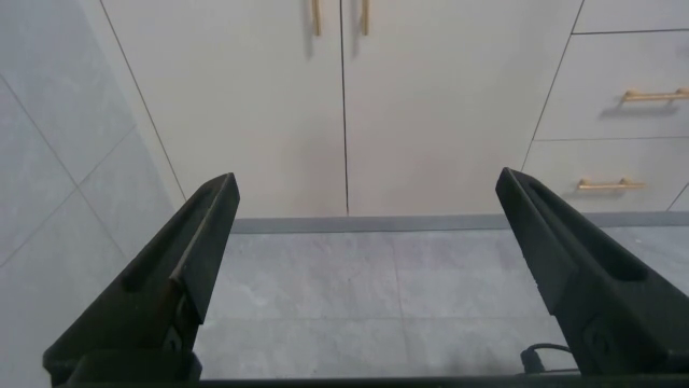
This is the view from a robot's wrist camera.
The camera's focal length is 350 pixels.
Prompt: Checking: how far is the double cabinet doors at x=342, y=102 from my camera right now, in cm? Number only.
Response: 70.1

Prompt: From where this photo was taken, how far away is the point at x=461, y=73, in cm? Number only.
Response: 66.1

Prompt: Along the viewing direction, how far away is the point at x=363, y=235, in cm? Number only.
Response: 101.3

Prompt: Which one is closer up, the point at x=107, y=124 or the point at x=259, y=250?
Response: point at x=107, y=124

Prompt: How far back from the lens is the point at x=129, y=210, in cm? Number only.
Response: 69.8

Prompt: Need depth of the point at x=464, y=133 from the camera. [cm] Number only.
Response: 75.0

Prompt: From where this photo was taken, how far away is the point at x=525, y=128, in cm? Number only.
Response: 74.2

